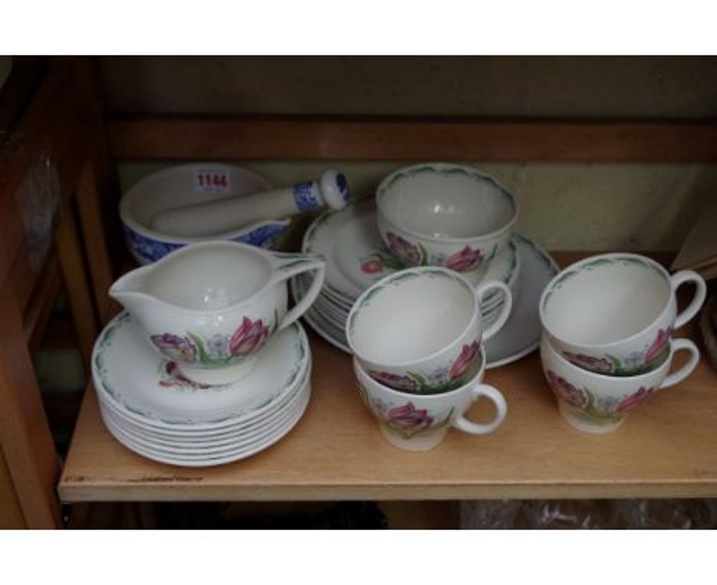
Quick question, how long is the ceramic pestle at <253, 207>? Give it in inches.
6.3 inches
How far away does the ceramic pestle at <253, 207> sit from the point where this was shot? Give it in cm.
114.9 centimetres
